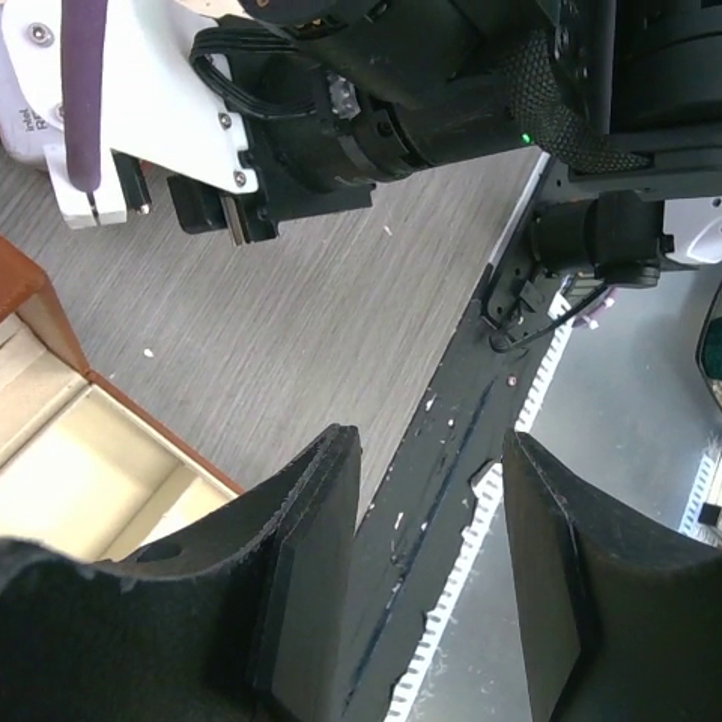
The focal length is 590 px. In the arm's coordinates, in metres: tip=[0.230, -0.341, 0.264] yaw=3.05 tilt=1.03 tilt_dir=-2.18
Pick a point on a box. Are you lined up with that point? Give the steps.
Box: pixel (68, 467)
Going straight down, the gripper lands at: (158, 383)
Error right in the image ≈ -0.047 m
Error up in the image ≈ -0.042 m
Image right, in the arm's axes = (cos(yaw), sin(yaw)) = (cos(3.05), sin(3.05)) = (-0.996, 0.091)
Image up, in the arm's axes = (-sin(yaw), cos(yaw)) = (-0.091, -0.996)
Move = error right × image right + error up × image up = -0.047 × (-0.996, 0.091) + (-0.042) × (-0.091, -0.996) = (0.051, 0.038) m
Goal = tip + move = (0.230, -0.341) + (0.051, 0.038) = (0.281, -0.303) m
Distance to move = √(0.051² + 0.038²) = 0.064 m
Lined up (within 0.02 m)? 0.064 ≥ 0.02, so no
